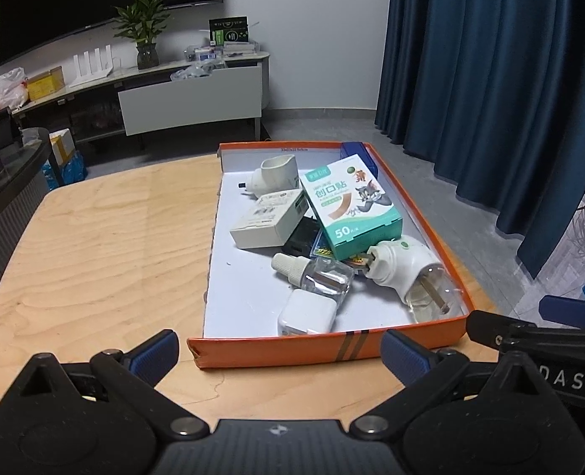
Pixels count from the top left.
Q: How far off is the white plug-in vaporiser at pixel (403,268) from the white cup-shaped plug at pixel (273,176)? (Unit: centimetres) Round it. Number only.
A: 18
Q: How far off is point (221,187) from the green bandage box at pixel (351,208)? (Unit: centimetres) Round it. Number only.
A: 22
Q: How far off is point (376,389) from the white carton at pixel (268,219)? (Unit: centimetres) Round it. Number only.
A: 18
Q: How far off is the orange box lid at pixel (323,350) from the low TV cabinet at pixel (180,96)? (Unit: centimetres) Round it. Number only.
A: 122
Q: How far off is the wooden table at pixel (106,258) from the white charger at pixel (307,318)? (Unit: centimetres) Round it. Number only.
A: 24
Q: How far off is point (455,114) from point (261,37)? (Unit: centimetres) Round it. Number only.
A: 104
